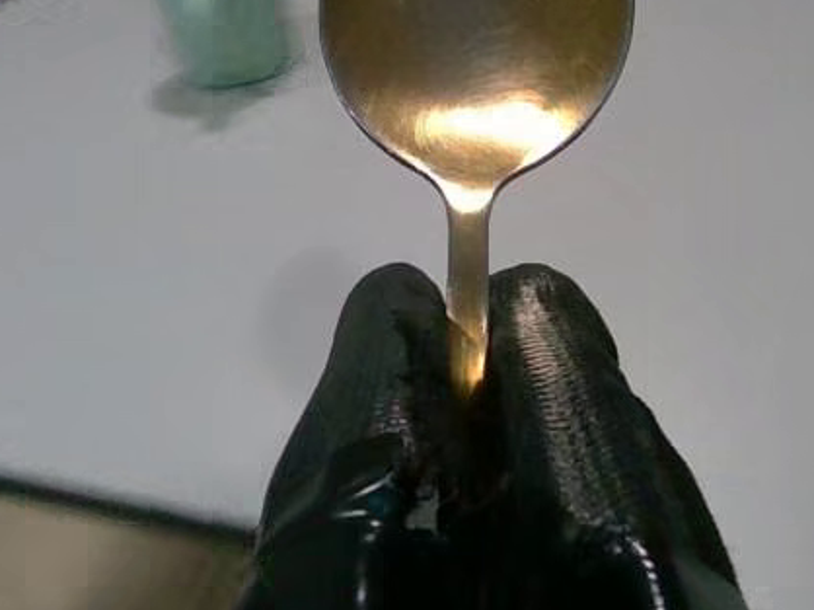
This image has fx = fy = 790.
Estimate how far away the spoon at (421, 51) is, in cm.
11.4
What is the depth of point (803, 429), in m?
0.224
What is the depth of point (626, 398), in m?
0.071
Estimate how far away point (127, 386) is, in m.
0.281
